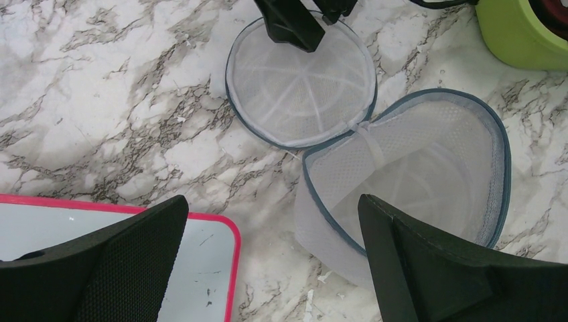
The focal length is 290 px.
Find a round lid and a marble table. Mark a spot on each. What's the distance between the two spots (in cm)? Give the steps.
Round lid: pixel (301, 88), depth ≈ 31.9 cm
Marble table: pixel (101, 100), depth ≈ 30.8 cm
Difference in the image plane ≈ 21.5 cm
Depth difference = 31.9 - 30.8 = 1.1 cm
Straight-line distance = √(difference in the image plane² + depth difference²) = √(21.5² + 1.1²) = 21.5 cm
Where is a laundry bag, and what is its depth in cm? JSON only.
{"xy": [415, 182], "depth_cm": 27.8}
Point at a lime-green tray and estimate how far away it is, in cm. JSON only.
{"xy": [516, 40], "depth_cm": 28.3}
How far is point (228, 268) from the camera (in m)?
0.262
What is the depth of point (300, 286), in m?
0.295
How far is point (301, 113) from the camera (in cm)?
31.5
